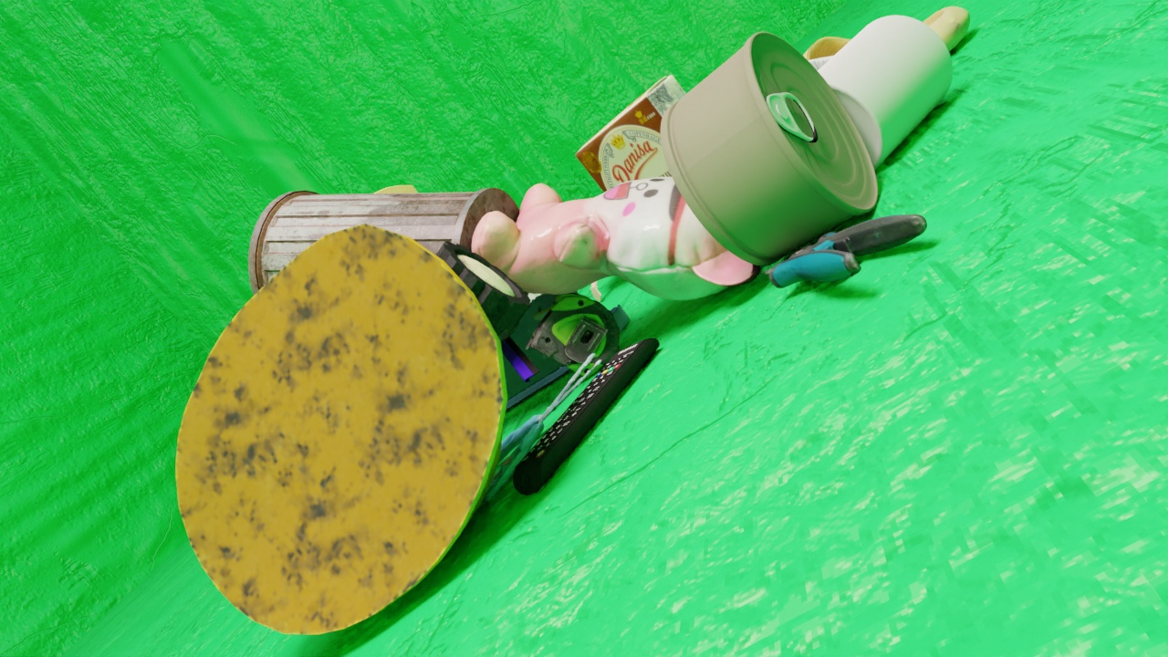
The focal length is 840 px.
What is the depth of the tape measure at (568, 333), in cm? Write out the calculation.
Edges: (528, 340), (619, 340)
Physical size across the view ≈ 7.1 cm
Apparent size = 619 - 528 = 91 px
Distance = focal length * physical size / apparent size = 840 * 7.1 / 91 = 65.5 cm
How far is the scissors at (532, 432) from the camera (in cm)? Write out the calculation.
Edges: (598, 357), (483, 497)
Physical size across the view ≈ 13.1 cm
Apparent size = sqrt((598 - 483)^2 + (497 - 357)^2) = 181 px
Distance = focal length * physical size / apparent size = 840 * 13.1 / 181 = 60.8 cm
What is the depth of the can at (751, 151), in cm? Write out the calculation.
Edges: (755, 33), (865, 213)
Physical size across the view ≈ 13.4 cm
Apparent size = sqrt((865 - 755)^2 + (213 - 33)^2) = 211 px
Distance = focal length * physical size / apparent size = 840 * 13.4 / 211 = 53.3 cm
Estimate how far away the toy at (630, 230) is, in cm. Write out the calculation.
Edges: (470, 248), (728, 250)
Physical size across the view ≈ 19.0 cm
Apparent size = sqrt((728 - 470)^2 + (250 - 248)^2) = 258 px
Distance = focal length * physical size / apparent size = 840 * 19.0 / 258 = 61.9 cm
